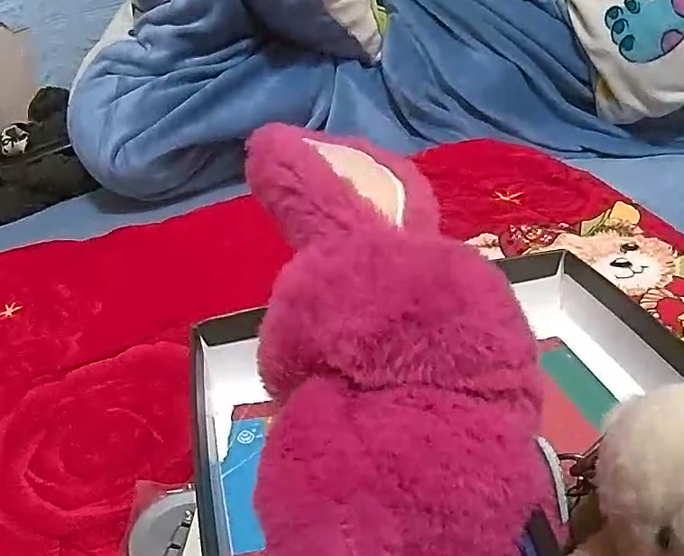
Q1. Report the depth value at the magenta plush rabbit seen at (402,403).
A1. 9.4 cm

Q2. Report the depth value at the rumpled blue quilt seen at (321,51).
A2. 67.5 cm

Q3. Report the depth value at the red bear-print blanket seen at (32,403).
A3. 28.9 cm

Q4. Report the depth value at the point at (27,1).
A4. 86.4 cm

